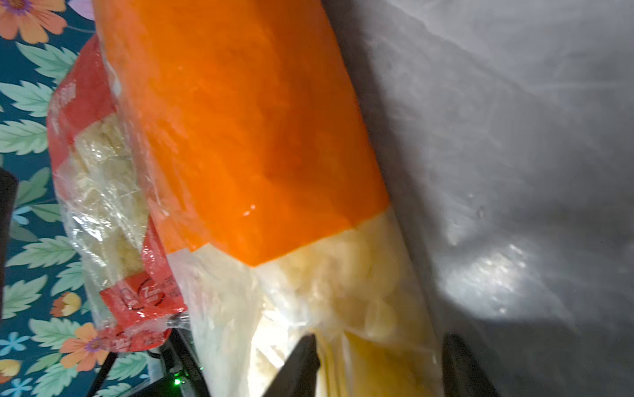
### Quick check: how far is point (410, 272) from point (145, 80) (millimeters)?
97mm.

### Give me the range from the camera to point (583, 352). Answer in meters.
0.062m.

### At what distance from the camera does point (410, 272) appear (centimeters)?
9.6cm.

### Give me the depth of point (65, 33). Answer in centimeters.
49.3cm.

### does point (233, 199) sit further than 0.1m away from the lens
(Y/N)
N.

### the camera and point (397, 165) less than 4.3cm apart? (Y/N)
N.

